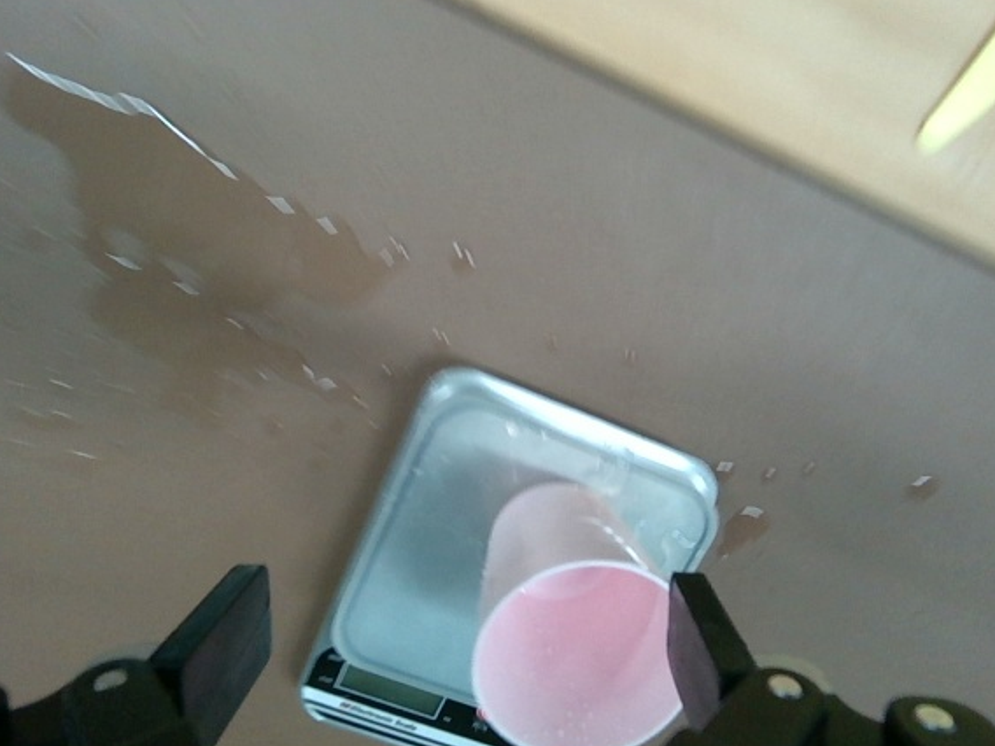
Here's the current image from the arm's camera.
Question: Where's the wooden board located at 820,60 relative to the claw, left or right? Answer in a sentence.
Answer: Relative to the end effector, the wooden board located at 820,60 falls on the right.

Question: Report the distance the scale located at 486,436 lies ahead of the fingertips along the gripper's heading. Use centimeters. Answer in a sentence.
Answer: The scale located at 486,436 lies ahead of the gripper tips, along the gripper axis, by 12.0 centimeters.

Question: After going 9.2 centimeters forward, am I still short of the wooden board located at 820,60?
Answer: yes

